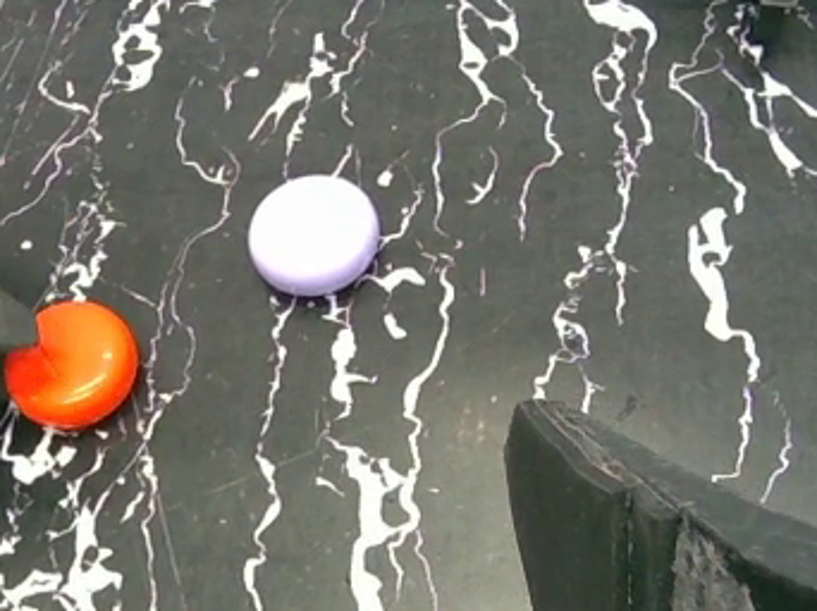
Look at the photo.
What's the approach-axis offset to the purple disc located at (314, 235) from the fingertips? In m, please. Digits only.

0.158

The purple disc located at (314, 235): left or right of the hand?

right

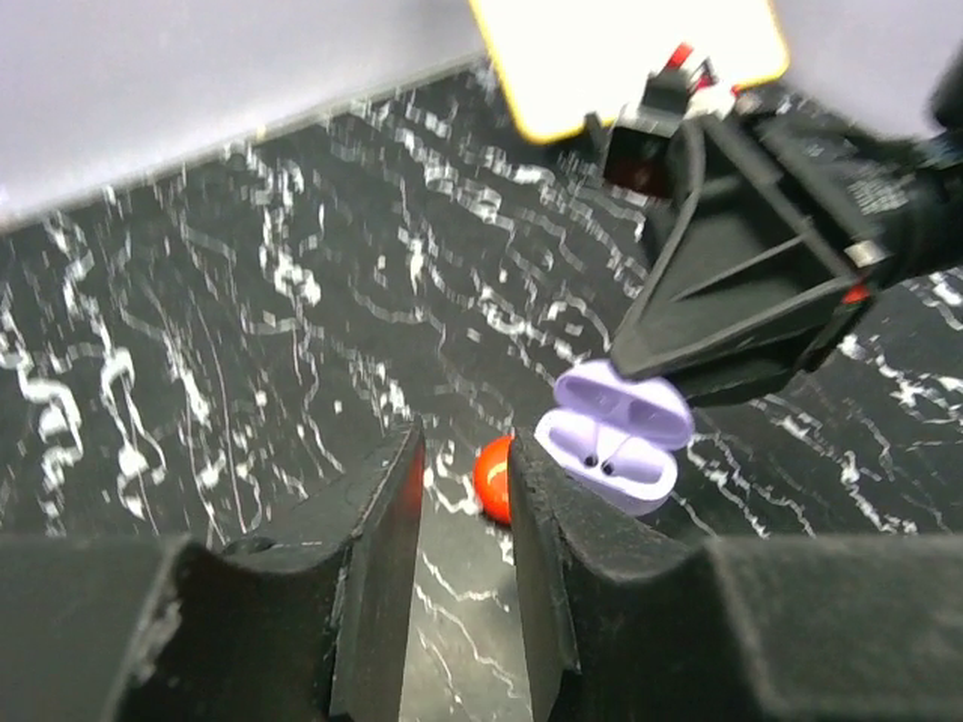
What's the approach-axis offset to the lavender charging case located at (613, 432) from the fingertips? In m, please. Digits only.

0.028

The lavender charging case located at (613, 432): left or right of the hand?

right

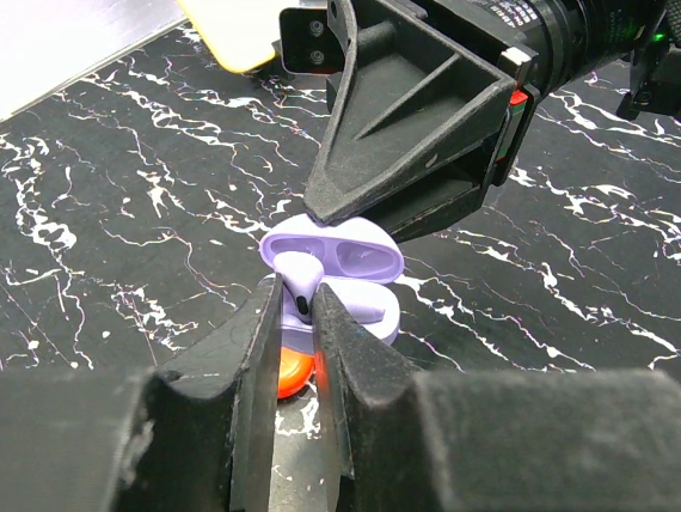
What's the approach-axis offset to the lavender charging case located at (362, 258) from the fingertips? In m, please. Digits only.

0.013

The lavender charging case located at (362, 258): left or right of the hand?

right

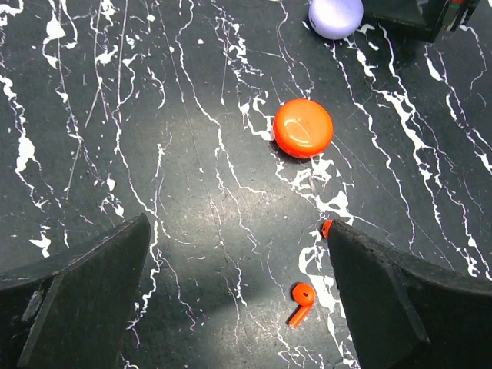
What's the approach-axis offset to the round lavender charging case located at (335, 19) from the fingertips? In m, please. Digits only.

0.205

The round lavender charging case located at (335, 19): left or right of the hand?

right

